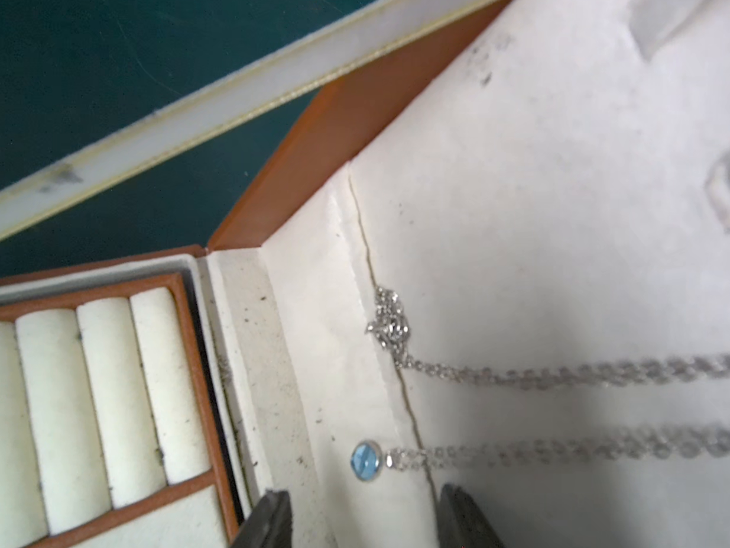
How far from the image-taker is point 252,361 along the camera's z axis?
13.8 cm

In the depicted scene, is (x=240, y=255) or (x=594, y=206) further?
(x=240, y=255)

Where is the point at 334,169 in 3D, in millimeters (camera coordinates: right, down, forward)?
(-9, -28, 115)

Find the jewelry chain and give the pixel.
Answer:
[576, 374]

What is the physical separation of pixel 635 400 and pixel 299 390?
103mm

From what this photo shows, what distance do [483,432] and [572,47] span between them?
70 millimetres

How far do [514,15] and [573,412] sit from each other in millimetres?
69

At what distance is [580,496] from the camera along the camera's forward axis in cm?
7.0

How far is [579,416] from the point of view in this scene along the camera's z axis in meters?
0.071

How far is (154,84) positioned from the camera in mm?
220

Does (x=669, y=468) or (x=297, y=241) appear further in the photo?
(x=297, y=241)

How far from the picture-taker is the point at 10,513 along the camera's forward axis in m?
0.101

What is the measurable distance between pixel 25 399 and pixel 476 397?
0.124m

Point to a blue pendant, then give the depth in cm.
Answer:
[365, 460], 11.2 cm

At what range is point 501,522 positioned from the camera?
0.082 meters

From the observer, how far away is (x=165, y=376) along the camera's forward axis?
125 millimetres

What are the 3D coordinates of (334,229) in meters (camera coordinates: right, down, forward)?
(-0.009, -0.012, 0.119)

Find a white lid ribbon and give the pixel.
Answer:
(208, 116)

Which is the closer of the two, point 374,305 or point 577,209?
point 577,209

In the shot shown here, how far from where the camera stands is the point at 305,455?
5.36 inches
